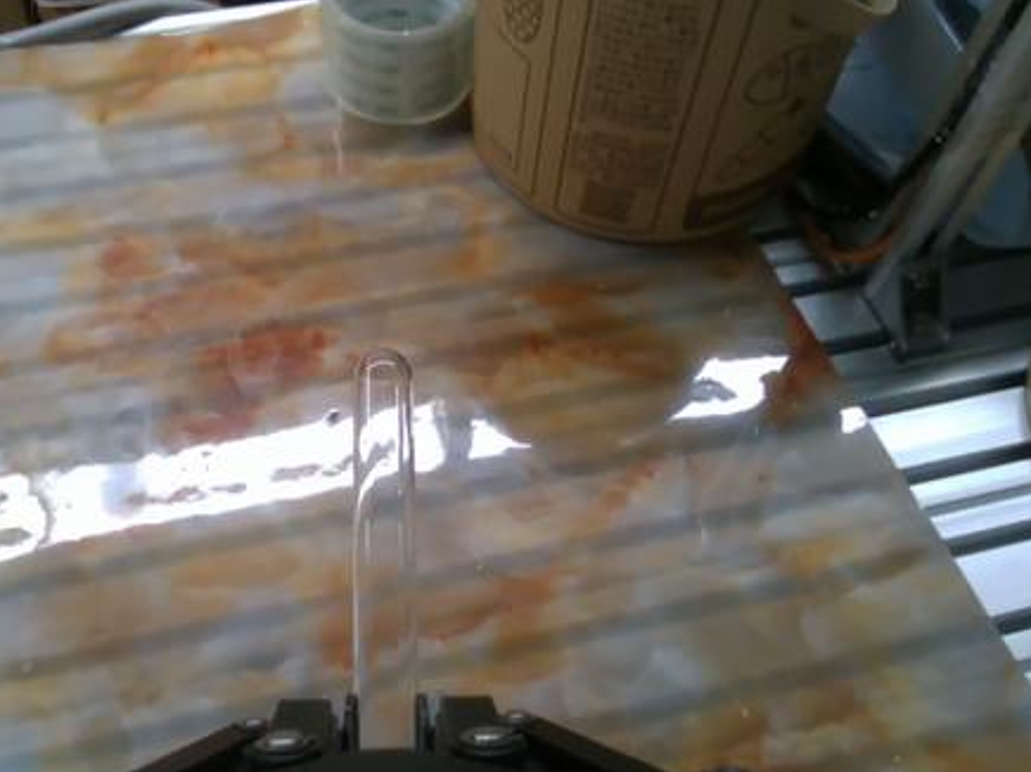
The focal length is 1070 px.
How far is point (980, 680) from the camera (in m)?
0.47
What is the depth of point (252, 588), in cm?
48.4
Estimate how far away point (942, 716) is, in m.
0.46
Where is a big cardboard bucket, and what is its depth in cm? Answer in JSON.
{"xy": [648, 95], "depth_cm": 51.0}
